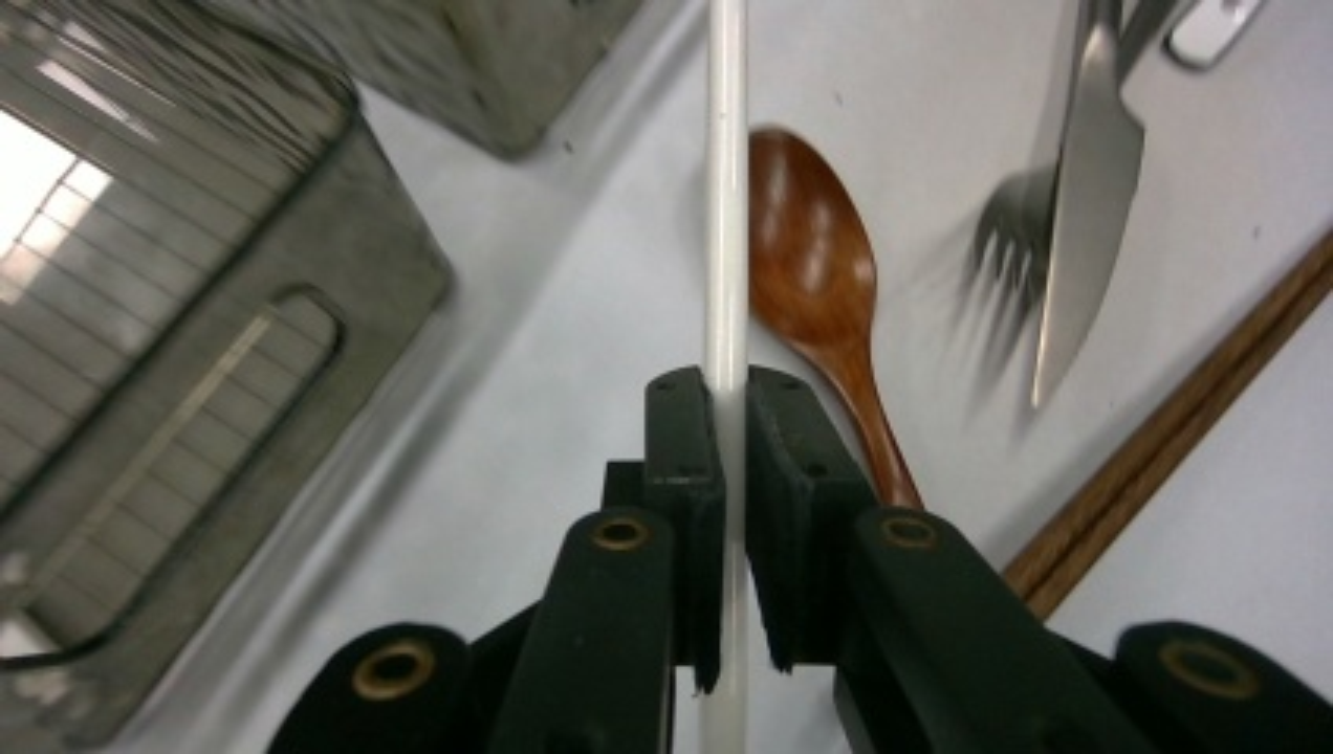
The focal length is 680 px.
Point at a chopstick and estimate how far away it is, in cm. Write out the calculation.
Pixel: (1042, 573)
Edges: (1163, 406), (1200, 439)
Size in the image = sqrt((1200 - 1163)^2 + (439 - 406)^2) = 50 px
Actual size: about 1.3 cm
Distance = focal length * actual size / size in the image = 680 * 1.3 / 50 = 17.7 cm
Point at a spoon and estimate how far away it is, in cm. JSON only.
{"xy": [812, 259], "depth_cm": 18.9}
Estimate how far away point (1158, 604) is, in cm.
17.7
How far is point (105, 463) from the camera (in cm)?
11.4
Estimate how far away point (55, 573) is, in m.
0.12
